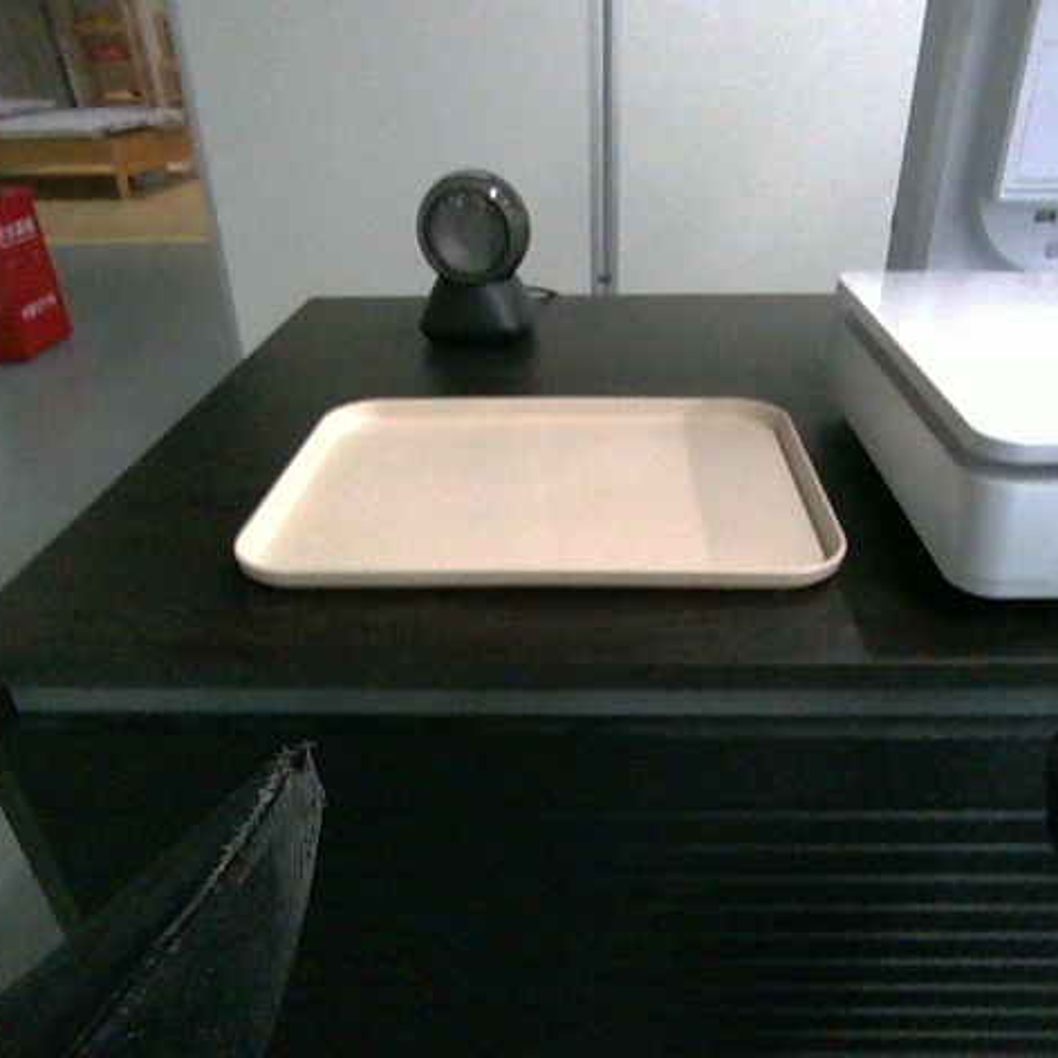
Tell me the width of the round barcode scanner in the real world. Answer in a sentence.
The breadth of the round barcode scanner is about 7.8 cm.
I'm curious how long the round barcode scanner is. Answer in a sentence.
At its longest, the round barcode scanner measures roughly 13.3 cm.
